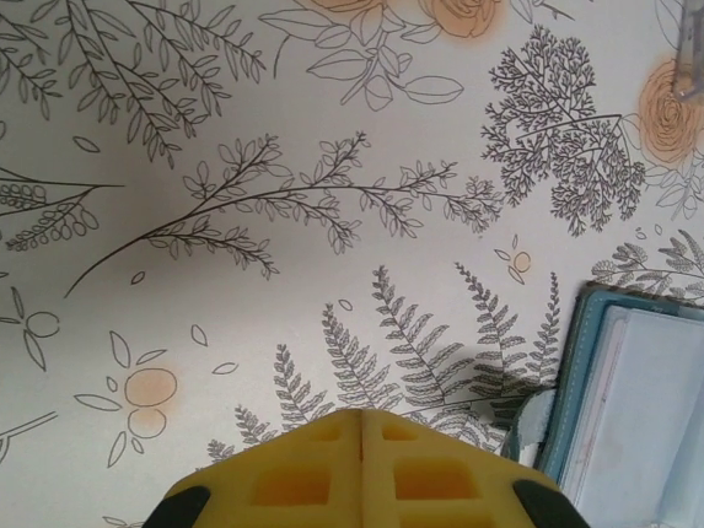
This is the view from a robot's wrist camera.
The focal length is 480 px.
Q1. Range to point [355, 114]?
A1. 13.6cm

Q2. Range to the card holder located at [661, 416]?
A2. 20.4cm

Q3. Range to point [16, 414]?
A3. 11.5cm

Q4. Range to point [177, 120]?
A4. 11.8cm

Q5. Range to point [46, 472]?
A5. 12.0cm

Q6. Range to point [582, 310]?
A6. 18.1cm

